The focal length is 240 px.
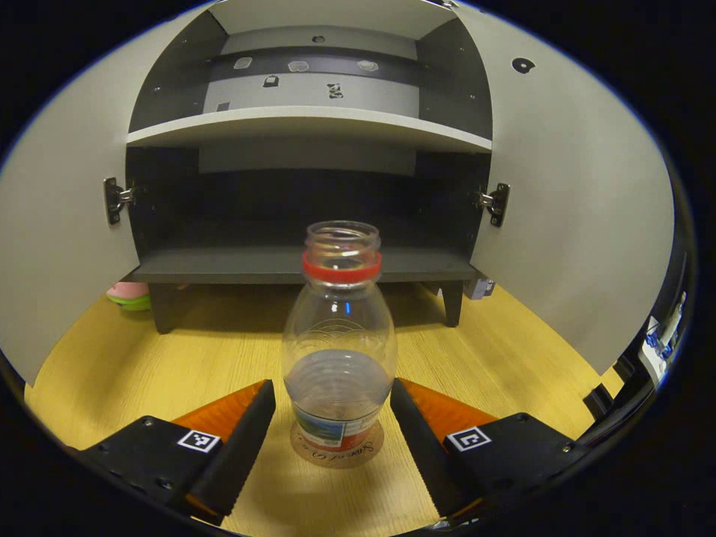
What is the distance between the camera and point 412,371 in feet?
0.86

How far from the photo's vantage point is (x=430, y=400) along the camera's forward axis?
0.11 m

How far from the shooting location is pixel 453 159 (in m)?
0.34

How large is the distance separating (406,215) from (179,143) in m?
0.47

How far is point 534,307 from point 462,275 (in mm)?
106

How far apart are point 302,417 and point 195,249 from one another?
0.27 m

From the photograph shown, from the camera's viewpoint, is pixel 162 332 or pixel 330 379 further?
pixel 162 332

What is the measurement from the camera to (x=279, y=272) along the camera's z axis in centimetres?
23.4

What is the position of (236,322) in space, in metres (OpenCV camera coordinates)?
(-0.178, 0.091, 0.309)

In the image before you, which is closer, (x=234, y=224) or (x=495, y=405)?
(x=495, y=405)

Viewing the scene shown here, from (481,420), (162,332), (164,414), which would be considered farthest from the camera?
(162,332)

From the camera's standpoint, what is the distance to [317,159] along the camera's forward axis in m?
0.43

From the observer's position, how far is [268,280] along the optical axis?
23.4cm

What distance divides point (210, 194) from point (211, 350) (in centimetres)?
35.5

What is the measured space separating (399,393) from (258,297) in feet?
1.02

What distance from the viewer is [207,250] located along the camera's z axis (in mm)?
263

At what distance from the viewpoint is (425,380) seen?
25.0 cm

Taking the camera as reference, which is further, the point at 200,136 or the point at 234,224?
the point at 234,224

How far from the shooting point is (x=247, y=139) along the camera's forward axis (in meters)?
0.32

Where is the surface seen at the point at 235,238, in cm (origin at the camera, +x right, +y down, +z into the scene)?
(-17.7, -5.1, 31.1)

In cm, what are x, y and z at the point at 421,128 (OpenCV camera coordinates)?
(7.3, -17.1, 21.0)

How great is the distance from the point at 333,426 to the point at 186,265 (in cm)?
24.6

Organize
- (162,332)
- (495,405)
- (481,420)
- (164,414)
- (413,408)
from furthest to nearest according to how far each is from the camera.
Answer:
(162,332) → (495,405) → (164,414) → (413,408) → (481,420)
